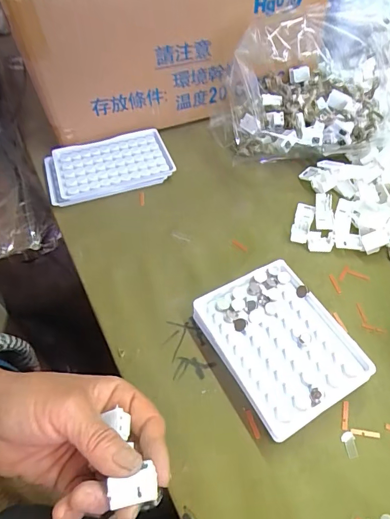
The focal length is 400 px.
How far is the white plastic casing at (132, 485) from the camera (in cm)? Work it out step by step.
Edge pixels: (106, 490), (157, 480)
Physical size ~ 3.1 cm
Apparent size = sqrt((157 - 106)**2 + (490 - 480)**2) = 52 px
Depth = focal length * physical size / apparent size = 400 * 3.1 / 52 = 23.8 cm
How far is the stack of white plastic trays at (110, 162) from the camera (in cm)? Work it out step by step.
Edge pixels: (45, 181), (170, 154)
Physical size ~ 15.4 cm
Apparent size = sqrt((170 - 45)**2 + (181 - 154)**2) = 128 px
Depth = focal length * physical size / apparent size = 400 * 15.4 / 128 = 48.1 cm
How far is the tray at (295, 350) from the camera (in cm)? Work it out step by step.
Edge pixels: (238, 278), (326, 410)
Physical size ~ 13.2 cm
Apparent size = sqrt((326 - 238)**2 + (410 - 278)**2) = 159 px
Depth = focal length * physical size / apparent size = 400 * 13.2 / 159 = 33.2 cm
